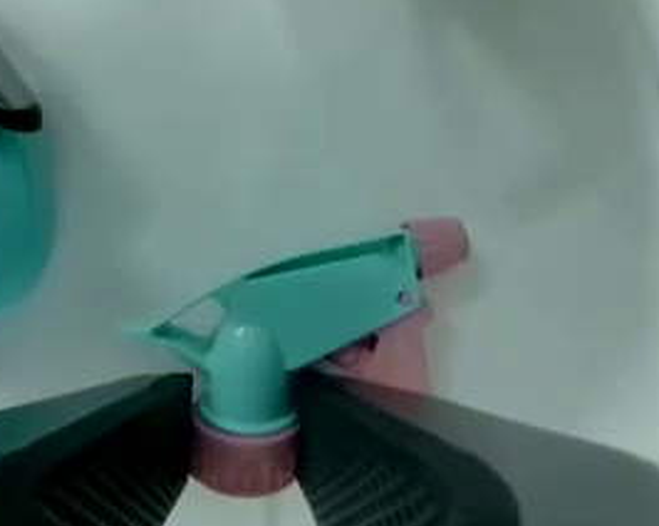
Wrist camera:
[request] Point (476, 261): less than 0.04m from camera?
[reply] no
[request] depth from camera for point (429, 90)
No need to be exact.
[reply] I'd estimate 10cm.
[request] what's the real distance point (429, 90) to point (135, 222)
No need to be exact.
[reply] About 9cm apart.
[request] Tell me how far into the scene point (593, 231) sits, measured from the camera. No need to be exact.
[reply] 10cm.
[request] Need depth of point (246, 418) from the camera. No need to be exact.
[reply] That's 10cm.
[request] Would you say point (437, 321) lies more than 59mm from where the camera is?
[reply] yes
